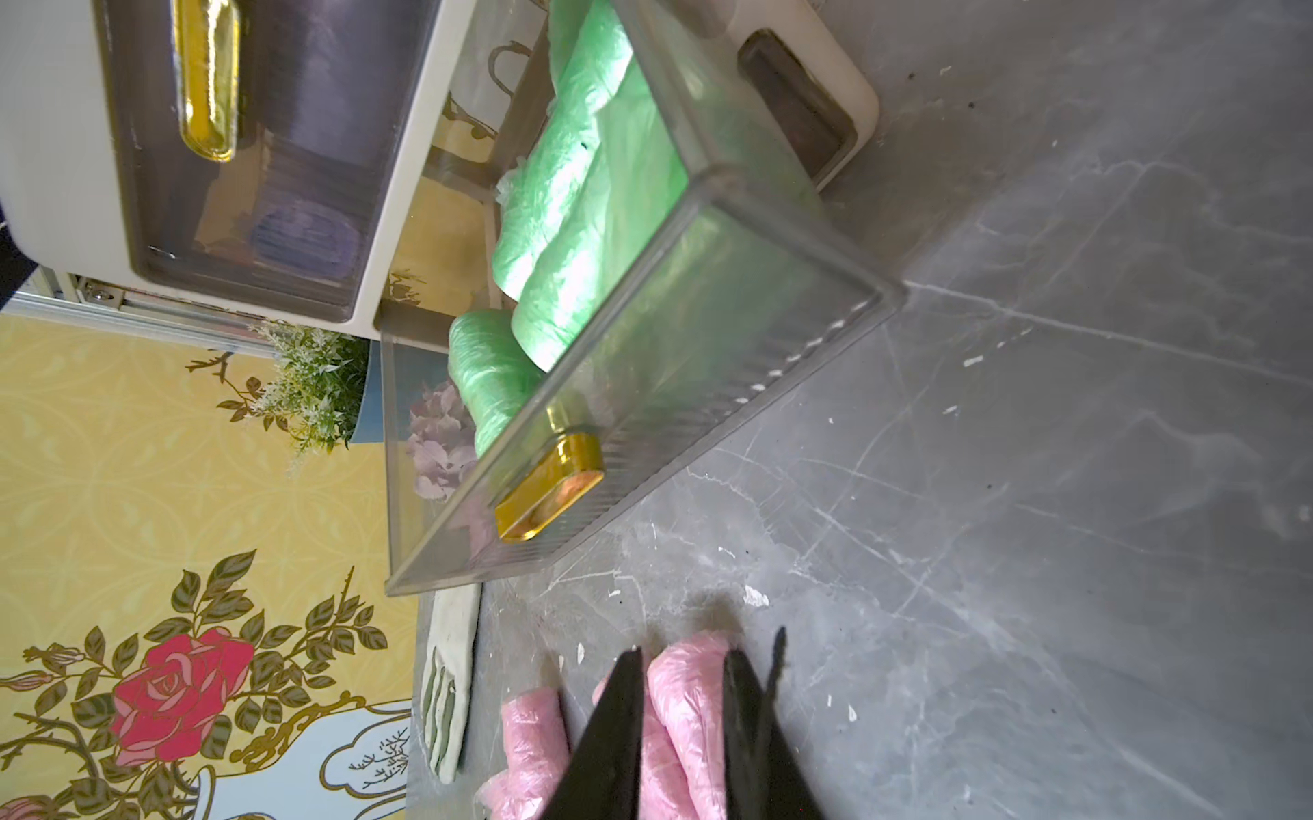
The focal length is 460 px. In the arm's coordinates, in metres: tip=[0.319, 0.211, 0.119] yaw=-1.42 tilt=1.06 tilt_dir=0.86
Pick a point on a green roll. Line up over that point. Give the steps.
Green roll: pixel (494, 374)
Spot straight below the gripper: (916, 621)
Offset right in the image ~ -0.090 m
Offset up in the image ~ 0.082 m
Image right, in the arm's axes = (cos(yaw), sin(yaw)) = (cos(-1.42), sin(-1.42)) = (0.150, -0.989)
Image up, in the arm's axes = (-sin(yaw), cos(yaw)) = (0.989, 0.150)
Move = offset right * image right + offset up * image up = -0.090 * (0.150, -0.989) + 0.082 * (0.989, 0.150) = (0.068, 0.101) m
Goal = tip + move = (0.319, 0.211) + (0.068, 0.101) = (0.387, 0.312) m
Distance to move = sqrt(0.068**2 + 0.101**2) = 0.122 m
Lined up before the move (within 0.02 m)? 0.122 >= 0.02, so no
